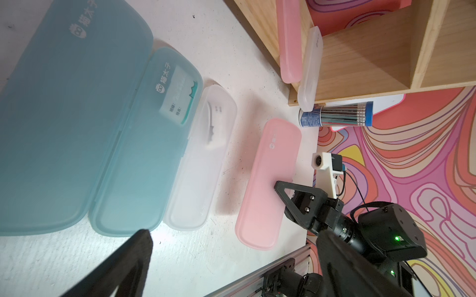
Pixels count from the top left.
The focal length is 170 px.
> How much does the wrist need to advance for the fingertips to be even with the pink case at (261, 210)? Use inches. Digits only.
5.7
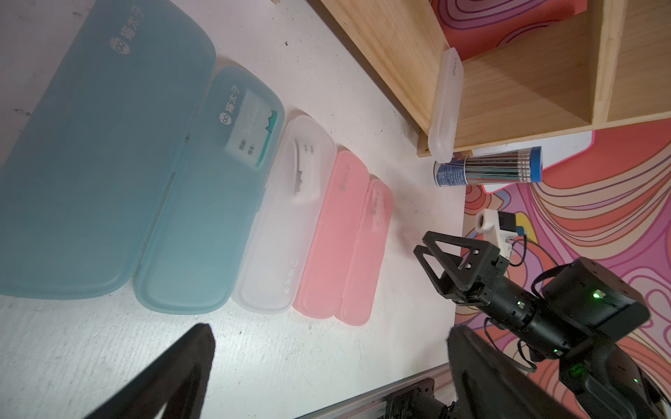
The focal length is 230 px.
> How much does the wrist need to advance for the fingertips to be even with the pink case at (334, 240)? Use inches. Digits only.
8.1
